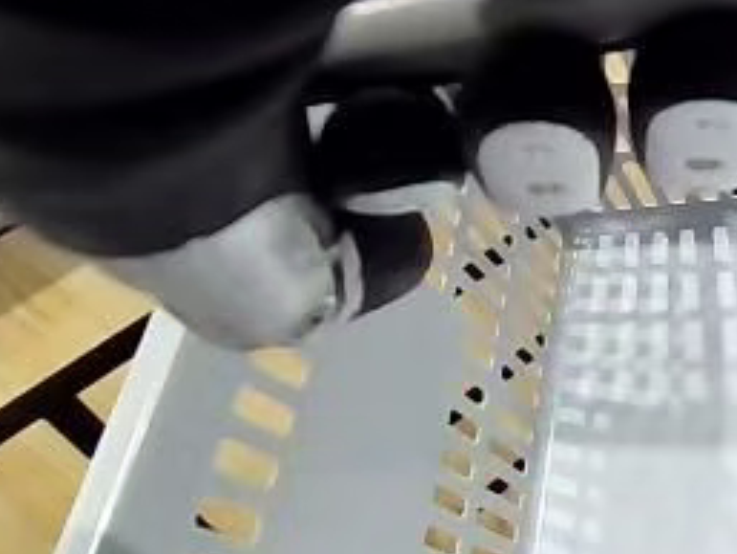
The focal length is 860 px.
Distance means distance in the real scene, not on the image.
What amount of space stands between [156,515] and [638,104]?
16.5 centimetres

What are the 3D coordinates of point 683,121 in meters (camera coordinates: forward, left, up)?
(0.083, -0.032, 0.016)

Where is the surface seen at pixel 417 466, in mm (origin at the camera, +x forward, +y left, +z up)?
(307, -18, -65)

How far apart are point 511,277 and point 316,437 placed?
0.492ft

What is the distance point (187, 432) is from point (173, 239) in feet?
0.48

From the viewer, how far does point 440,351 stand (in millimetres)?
326

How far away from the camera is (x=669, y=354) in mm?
380

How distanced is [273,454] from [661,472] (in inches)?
7.35

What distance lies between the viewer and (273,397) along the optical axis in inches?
10.09

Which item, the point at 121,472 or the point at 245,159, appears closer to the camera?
the point at 245,159

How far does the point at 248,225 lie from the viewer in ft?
0.30

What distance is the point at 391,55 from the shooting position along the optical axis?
0.309 feet

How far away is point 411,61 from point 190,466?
0.15 metres

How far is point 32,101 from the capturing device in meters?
0.07

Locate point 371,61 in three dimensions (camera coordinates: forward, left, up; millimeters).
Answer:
(95, 0, 24)

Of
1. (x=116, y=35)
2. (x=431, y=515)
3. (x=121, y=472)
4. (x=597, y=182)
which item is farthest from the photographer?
(x=431, y=515)

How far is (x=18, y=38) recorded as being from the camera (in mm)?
65

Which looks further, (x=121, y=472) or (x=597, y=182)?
(x=121, y=472)

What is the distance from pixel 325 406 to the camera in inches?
10.56

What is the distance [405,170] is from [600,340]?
12.71 inches

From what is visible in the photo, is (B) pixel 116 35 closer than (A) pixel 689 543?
Yes

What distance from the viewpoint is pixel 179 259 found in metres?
0.09

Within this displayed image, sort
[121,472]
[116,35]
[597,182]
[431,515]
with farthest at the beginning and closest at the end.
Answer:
1. [431,515]
2. [121,472]
3. [597,182]
4. [116,35]
